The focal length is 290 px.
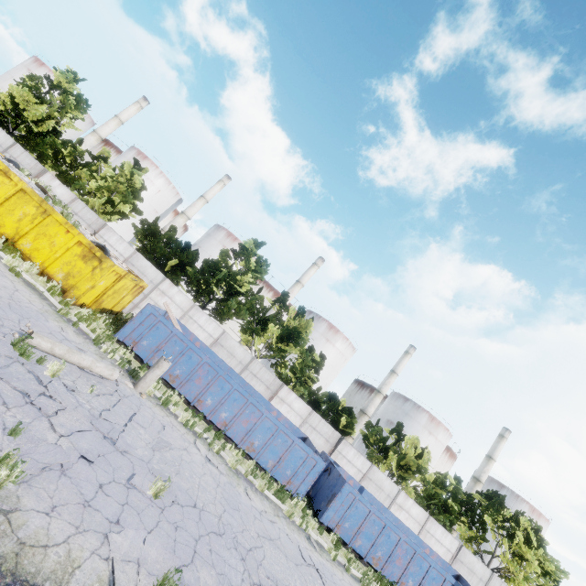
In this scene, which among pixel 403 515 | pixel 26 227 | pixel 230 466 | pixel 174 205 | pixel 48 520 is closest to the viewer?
pixel 48 520

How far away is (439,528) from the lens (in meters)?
21.5

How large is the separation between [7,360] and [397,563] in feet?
58.8

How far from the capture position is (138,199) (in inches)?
969

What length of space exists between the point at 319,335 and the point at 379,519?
127ft

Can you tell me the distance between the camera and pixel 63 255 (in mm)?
13781

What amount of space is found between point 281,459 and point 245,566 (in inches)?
278

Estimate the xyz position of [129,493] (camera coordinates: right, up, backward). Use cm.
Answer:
(-345, -425, -619)

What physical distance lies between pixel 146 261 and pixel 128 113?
161 feet

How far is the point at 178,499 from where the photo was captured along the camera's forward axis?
7.17 metres

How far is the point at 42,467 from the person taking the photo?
197 inches

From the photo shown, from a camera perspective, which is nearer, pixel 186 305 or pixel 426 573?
pixel 426 573

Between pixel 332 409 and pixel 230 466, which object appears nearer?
pixel 230 466

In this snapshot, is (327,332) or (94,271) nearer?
(94,271)

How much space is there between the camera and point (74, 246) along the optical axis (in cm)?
1392

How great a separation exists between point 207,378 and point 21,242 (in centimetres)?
1067

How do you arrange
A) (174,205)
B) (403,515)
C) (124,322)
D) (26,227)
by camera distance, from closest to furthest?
(26,227)
(124,322)
(403,515)
(174,205)

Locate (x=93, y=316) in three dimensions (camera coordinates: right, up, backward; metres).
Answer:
(-8.94, -1.05, -13.15)

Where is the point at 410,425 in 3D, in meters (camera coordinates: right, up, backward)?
(21.55, -24.23, -53.66)

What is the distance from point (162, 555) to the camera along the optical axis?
17.8 ft

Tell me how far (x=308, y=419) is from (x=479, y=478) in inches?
2073

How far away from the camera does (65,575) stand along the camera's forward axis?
3982 mm

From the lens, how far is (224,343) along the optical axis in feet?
69.5
